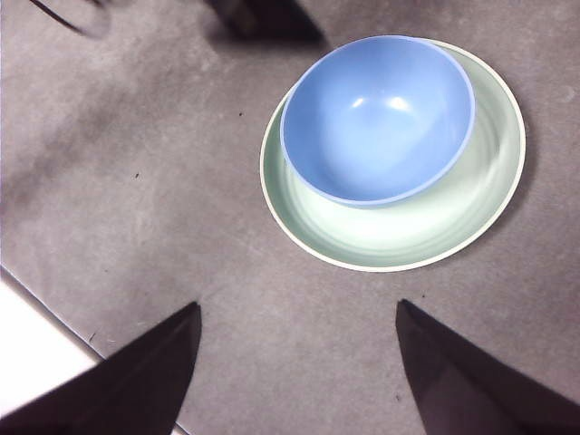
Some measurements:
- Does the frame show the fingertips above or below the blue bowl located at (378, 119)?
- below
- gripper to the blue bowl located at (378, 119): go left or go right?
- right
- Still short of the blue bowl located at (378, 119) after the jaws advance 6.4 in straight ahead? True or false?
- true
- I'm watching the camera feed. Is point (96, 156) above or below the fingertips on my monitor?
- above
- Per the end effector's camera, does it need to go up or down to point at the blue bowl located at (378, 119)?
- up
